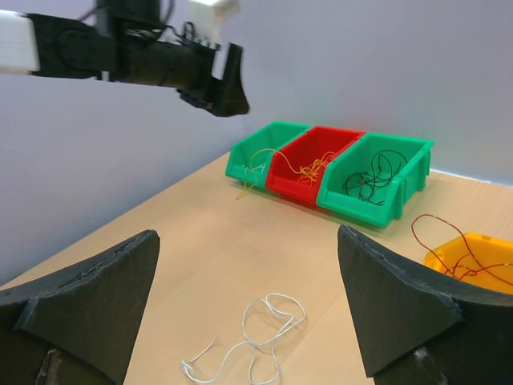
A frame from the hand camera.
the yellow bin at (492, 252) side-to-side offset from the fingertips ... 24.9 cm right.
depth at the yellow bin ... 32.5 cm.
